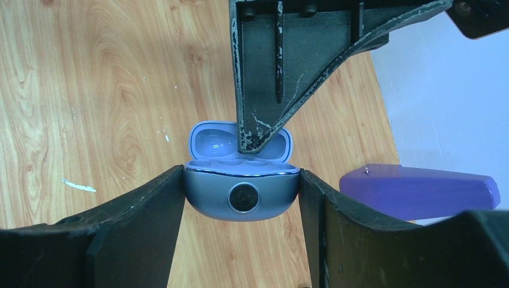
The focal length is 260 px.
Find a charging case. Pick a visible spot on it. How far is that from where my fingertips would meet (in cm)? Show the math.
Where the fingertips would meet: pixel (241, 173), depth ~ 14.9 cm
Charging case: pixel (240, 185), depth ~ 12.9 cm
Forward = object depth - fingertip depth = 12.9 - 14.9 = -2.0 cm
Right of the fingertips ~ 0.1 cm
Down from the fingertips ~ 0.4 cm
Straight-line distance = sqrt(forward**2 + right**2 + down**2) = sqrt((-2.0)**2 + 0.1**2 + 0.4**2) = 2.0 cm
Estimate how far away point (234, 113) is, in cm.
38.1
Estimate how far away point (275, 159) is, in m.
0.15
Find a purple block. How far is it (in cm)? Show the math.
Pixel: (412, 193)
Edge pixels: (416, 219), (422, 169)
Span in pixels = sqrt((422 - 416)**2 + (219 - 169)**2) = 50 px
Real span ~ 7.6 cm
Distance from the camera = focal length * real span / span in pixels = 260 * 7.6 / 50 = 39.5 cm
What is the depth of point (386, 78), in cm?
57.4
